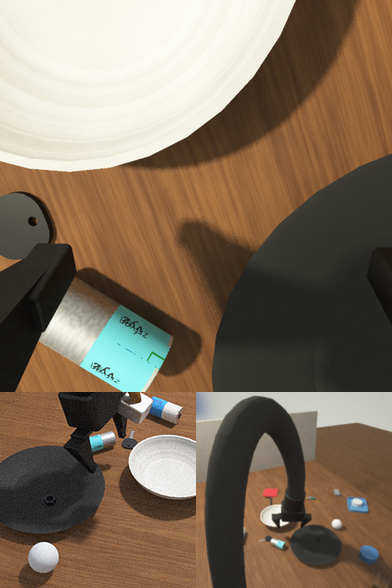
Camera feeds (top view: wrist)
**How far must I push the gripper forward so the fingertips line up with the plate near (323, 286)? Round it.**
About 0.03m.

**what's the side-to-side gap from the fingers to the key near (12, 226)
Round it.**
Left: 0.08m.

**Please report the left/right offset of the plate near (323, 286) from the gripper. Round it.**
Right: 0.04m.

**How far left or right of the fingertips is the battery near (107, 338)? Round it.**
Left: 0.04m.

